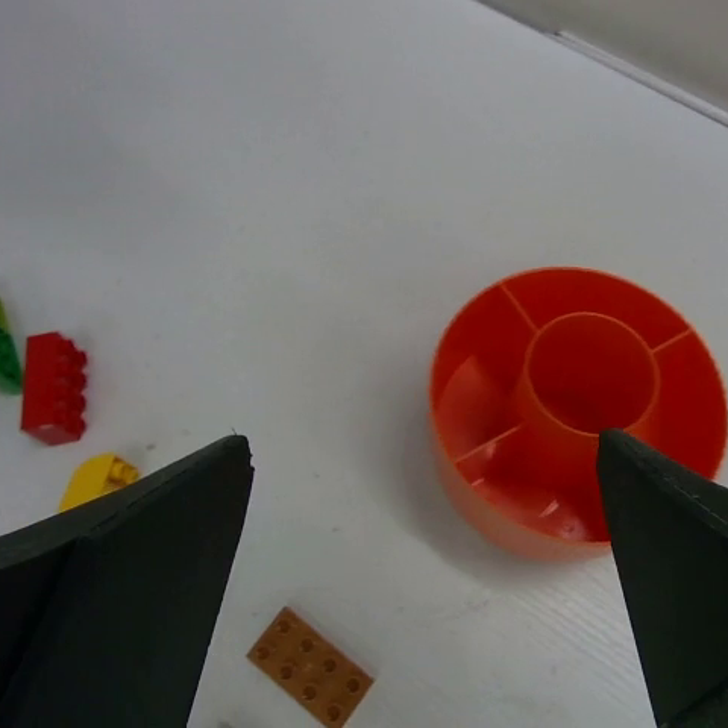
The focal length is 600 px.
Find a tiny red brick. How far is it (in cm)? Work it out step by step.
Position in the image: (55, 379)
Edge pixels: (53, 443), (55, 332)
Apparent size = √((55 - 53)² + (443 - 332)²) = 111 px
Physical size ≈ 6.9 cm
Depth = focal length × physical size / apparent size = 600 × 6.9 / 111 = 37.3 cm
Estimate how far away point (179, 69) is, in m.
0.519
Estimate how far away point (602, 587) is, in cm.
34.4
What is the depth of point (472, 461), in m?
0.291
